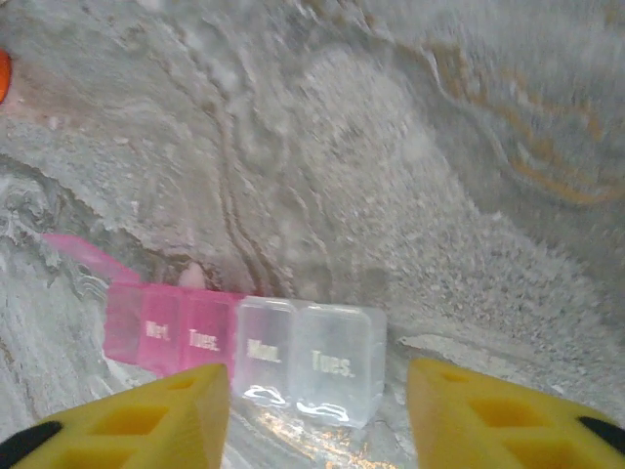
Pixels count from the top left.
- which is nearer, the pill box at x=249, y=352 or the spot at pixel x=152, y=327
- Pretty sure it's the pill box at x=249, y=352.
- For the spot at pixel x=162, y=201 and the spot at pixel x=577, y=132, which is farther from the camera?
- the spot at pixel x=162, y=201
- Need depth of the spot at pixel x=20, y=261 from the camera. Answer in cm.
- It's about 27.8 cm away.
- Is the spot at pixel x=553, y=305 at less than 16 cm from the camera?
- yes
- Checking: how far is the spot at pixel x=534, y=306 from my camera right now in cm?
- Approximately 12.5 cm.
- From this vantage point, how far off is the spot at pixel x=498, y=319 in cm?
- Estimated at 12.9 cm.
